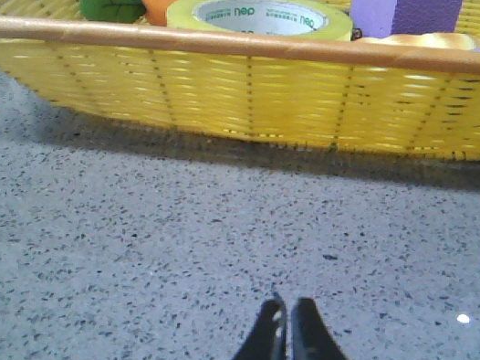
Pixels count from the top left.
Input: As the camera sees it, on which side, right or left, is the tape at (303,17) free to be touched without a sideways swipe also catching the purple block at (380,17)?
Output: left
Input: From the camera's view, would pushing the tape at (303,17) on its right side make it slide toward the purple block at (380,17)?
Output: no
